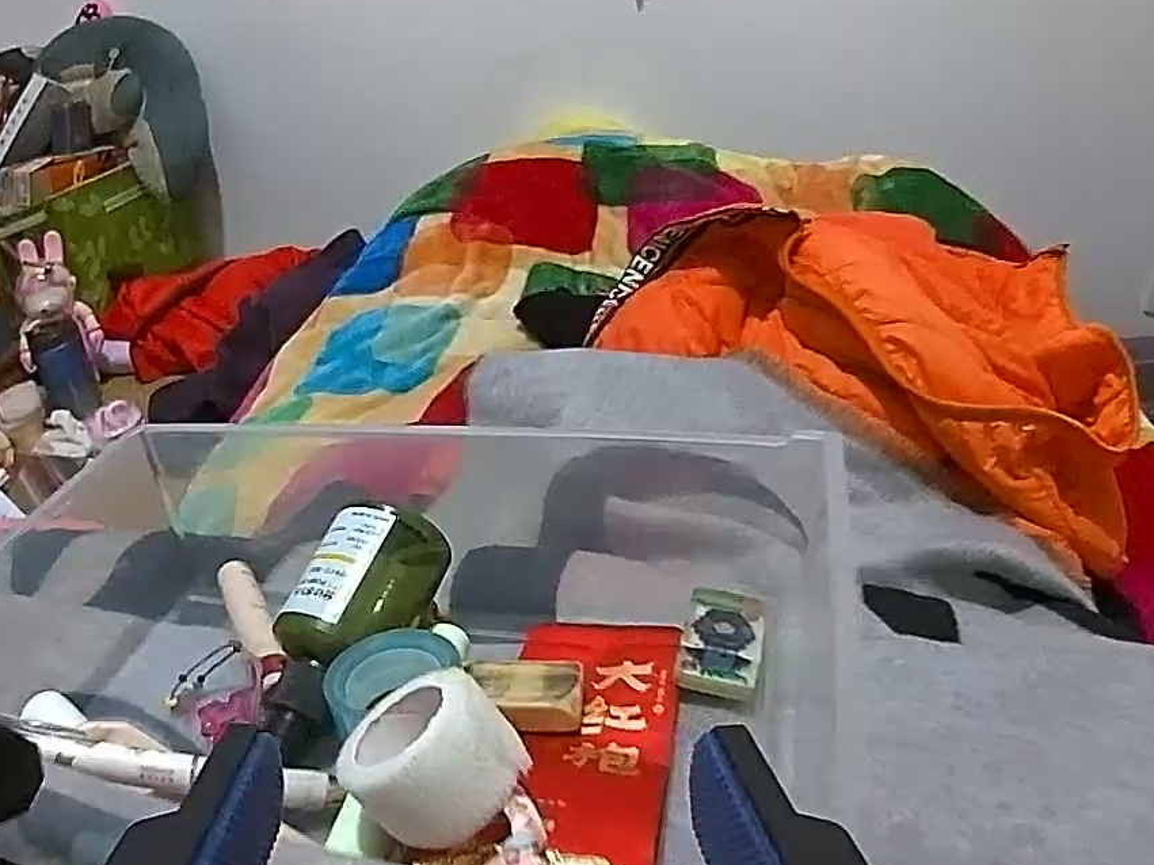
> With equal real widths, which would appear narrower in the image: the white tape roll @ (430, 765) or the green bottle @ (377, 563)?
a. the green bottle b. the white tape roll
a
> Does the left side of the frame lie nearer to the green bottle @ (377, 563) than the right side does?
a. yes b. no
a
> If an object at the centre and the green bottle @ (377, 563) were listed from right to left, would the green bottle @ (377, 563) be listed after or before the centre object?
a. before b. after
b
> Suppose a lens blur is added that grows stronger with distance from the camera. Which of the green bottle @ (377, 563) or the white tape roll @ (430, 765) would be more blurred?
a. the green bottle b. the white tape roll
a
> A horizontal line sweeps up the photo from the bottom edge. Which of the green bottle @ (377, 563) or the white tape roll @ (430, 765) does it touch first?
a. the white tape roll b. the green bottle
a
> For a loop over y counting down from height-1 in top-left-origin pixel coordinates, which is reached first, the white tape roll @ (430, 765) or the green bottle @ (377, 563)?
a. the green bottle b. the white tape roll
b
